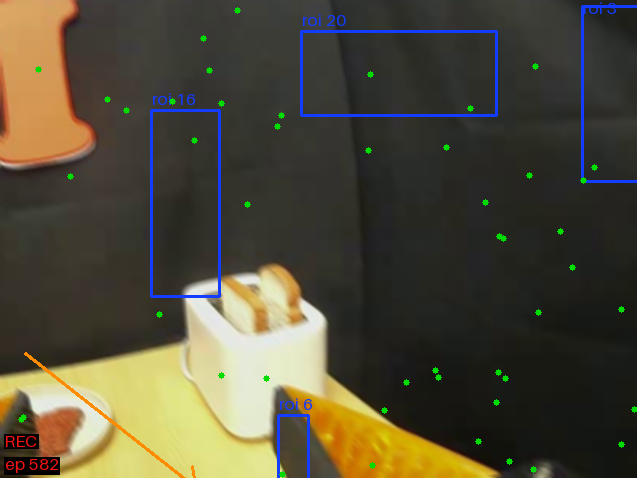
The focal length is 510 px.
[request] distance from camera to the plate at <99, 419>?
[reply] 56.0 centimeters
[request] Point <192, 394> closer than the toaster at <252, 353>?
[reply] Nope
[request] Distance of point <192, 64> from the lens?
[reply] 75.1 centimeters
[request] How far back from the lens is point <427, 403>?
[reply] 92.6 centimeters
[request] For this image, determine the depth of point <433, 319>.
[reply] 89.1 centimeters
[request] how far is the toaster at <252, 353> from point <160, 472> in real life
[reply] 19.0 centimeters
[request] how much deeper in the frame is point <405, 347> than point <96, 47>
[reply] 28.4 centimeters
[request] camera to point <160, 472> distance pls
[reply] 48.1 centimeters
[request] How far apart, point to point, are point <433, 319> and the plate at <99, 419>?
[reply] 58.7 centimeters
